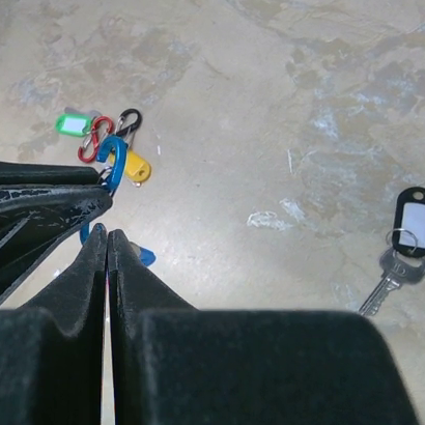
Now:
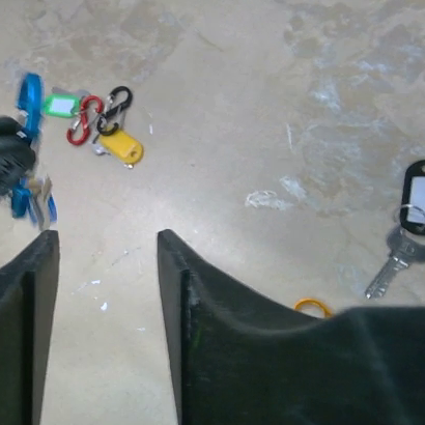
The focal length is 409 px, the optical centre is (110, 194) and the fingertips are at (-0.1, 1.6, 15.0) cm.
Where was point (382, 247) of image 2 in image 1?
[376, 268]
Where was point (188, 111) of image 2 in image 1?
[194, 134]
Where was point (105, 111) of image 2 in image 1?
[115, 131]
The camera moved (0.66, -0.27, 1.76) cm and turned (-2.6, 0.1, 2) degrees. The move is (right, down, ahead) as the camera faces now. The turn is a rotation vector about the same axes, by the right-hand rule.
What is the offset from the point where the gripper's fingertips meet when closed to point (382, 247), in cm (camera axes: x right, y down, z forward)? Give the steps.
Match in image 1: (376, 268)
Lens distortion: small
With the camera's turn undone = (376, 268) rotated by (2.6, -0.1, -2) degrees = (375, 240)
Disparity in x = 375 - 382 = -7 px, too small to triangulate
Estimated depth ~ 25.4 cm
Right of the camera ~ 17.2 cm
Down from the camera ~ 3.4 cm
Offset = (right, down, depth) - fingertips = (17.2, 3.4, 25.4) - (-0.1, 1.6, 15.0) = (17.3, 1.8, 10.4) cm
Between the fingers? no
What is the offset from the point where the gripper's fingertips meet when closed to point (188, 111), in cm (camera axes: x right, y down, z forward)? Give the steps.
Match in image 1: (194, 134)
Lens distortion: small
With the camera's turn undone = (194, 134) rotated by (2.6, -0.1, -2) degrees = (191, 112)
Disparity in x = 191 - 188 = 3 px, too small to triangulate
Estimated depth ~ 34.6 cm
Right of the camera = (x - centre x) * depth / focal length = (188 - 110) * 34.6 / 409 = 6.6 cm
Down from the camera = (y - centre y) * depth / focal length = (111 - 194) * 34.6 / 409 = -7.0 cm
Offset = (right, down, depth) - fingertips = (6.6, -7.0, 34.6) - (-0.1, 1.6, 15.0) = (6.7, -8.6, 19.6) cm
Between the fingers? no
